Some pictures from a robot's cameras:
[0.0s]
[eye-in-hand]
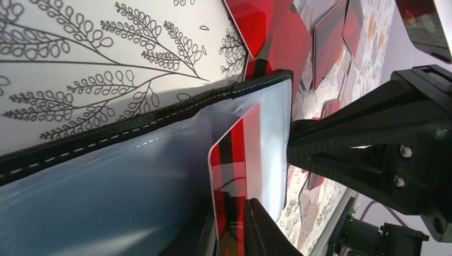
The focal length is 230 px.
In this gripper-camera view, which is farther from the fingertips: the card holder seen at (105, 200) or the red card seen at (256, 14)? the red card
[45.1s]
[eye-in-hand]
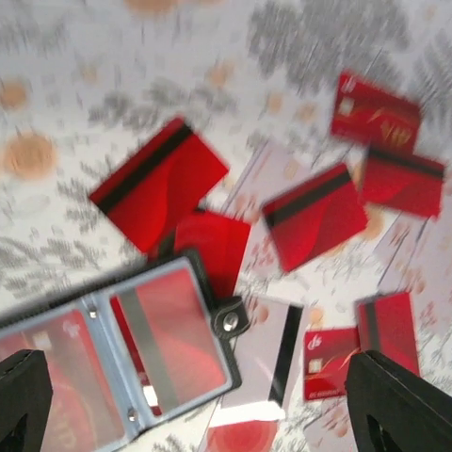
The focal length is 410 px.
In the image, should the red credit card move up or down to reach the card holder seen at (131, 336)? down
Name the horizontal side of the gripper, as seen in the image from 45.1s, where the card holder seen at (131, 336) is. left
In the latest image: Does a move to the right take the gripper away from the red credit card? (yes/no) yes
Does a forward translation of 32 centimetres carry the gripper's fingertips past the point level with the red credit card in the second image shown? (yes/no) yes
